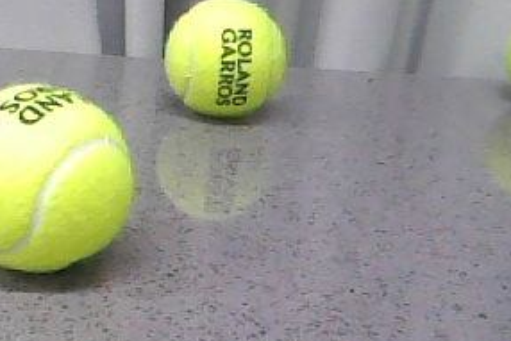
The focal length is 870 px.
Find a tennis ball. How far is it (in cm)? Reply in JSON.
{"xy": [36, 165], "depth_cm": 28.6}
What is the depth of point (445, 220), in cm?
39.5
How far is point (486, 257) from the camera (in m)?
0.36
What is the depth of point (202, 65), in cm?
48.0
